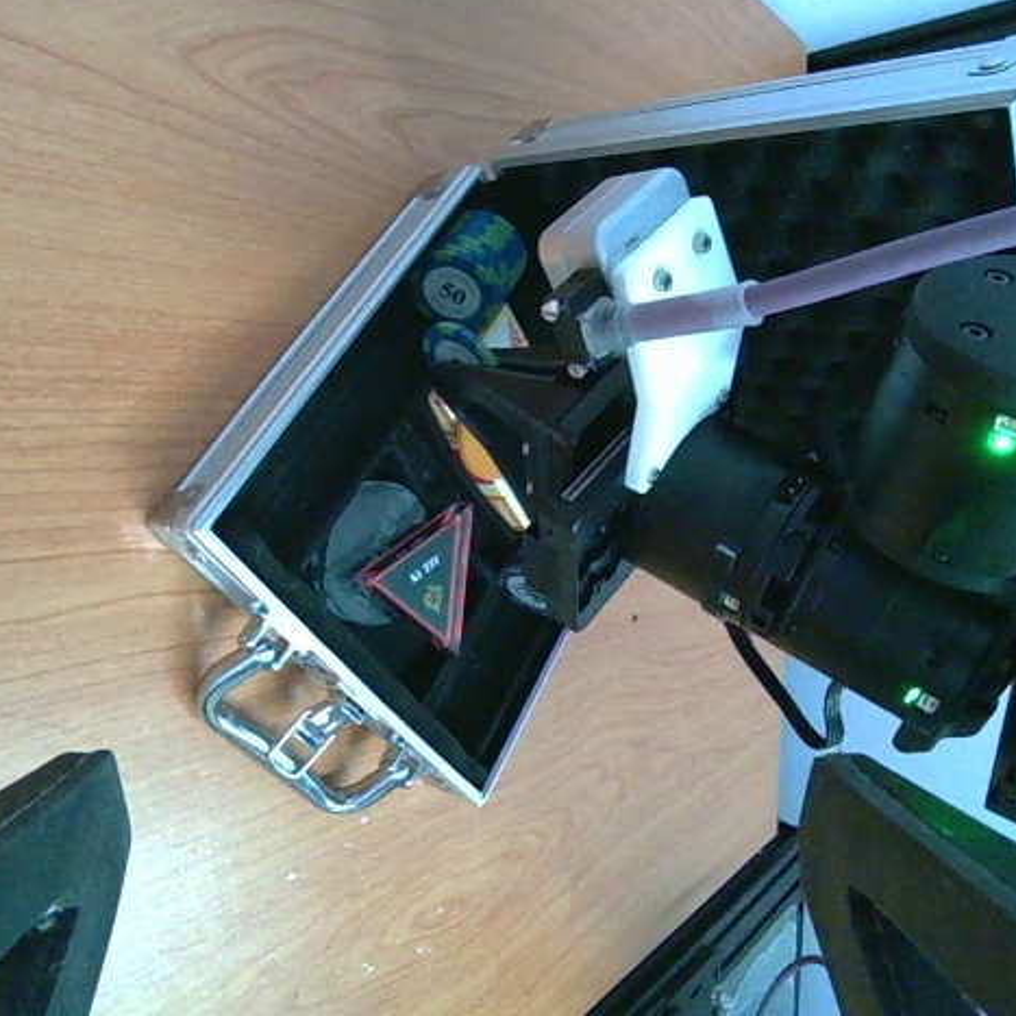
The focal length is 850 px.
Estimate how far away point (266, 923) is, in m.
0.343
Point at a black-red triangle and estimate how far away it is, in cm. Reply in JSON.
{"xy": [418, 575], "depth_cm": 36.7}
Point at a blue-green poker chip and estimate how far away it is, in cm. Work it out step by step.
Pixel: (468, 275)
Opposite edges: (433, 321), (507, 222)
Size in pixels = √((507 - 433)² + (321 - 222)²) = 124 px
Real size ≈ 5.3 cm
Depth = focal length · real size / size in pixels = 850 · 5.3 / 124 = 36.3 cm
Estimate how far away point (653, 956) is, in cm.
61.1
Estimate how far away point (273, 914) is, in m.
0.345
